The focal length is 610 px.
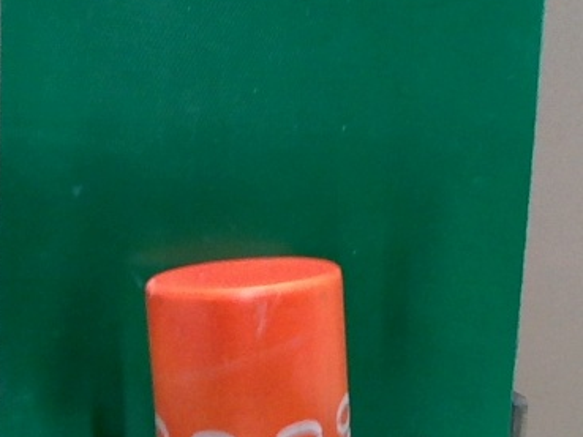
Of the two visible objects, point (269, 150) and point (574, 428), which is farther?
point (574, 428)

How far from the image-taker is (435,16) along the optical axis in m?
0.170

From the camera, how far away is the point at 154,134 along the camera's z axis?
15.6cm

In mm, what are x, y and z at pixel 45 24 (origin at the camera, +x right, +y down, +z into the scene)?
(-59, -47, 149)

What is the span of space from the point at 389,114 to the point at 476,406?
92mm

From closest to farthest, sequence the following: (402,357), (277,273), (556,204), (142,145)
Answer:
(277,273)
(142,145)
(402,357)
(556,204)

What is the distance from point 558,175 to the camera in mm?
274

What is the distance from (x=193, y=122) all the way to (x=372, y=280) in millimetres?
65

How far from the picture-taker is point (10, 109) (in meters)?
0.148

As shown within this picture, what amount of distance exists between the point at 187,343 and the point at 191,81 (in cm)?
7.1

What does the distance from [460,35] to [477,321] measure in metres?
0.083

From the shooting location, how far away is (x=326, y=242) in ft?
0.553

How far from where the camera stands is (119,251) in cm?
15.7

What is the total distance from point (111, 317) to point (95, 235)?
0.071ft

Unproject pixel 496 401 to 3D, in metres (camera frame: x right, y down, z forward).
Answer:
(0.063, 0.056, 0.185)

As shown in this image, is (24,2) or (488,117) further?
(488,117)

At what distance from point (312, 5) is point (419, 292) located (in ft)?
0.278

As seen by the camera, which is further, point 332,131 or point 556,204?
point 556,204

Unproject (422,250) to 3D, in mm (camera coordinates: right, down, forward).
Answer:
(38, 9, 175)

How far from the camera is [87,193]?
0.505 feet

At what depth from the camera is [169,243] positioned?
0.520ft

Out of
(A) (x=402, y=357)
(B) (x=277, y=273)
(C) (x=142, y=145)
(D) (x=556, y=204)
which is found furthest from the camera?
(D) (x=556, y=204)

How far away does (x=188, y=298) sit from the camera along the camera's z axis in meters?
0.118
